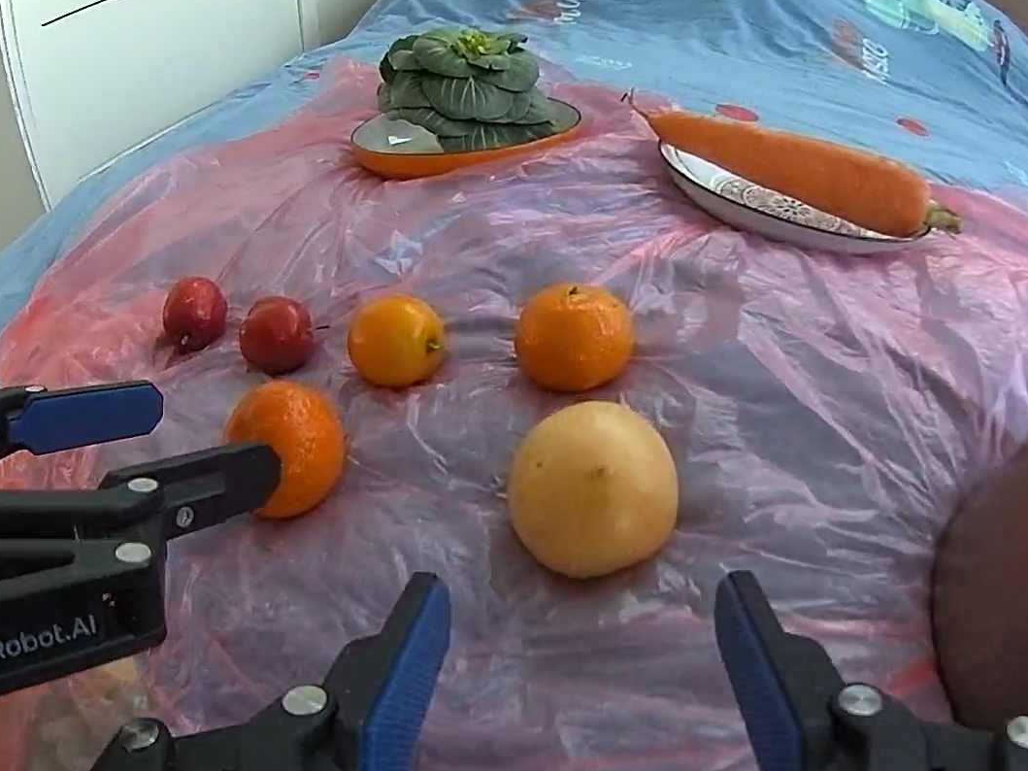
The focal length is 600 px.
**Question:** Can I get the width of the yellow fruit at pixel (590, 485)? Tell me briefly.
**Answer:** Roughly 5 centimeters.

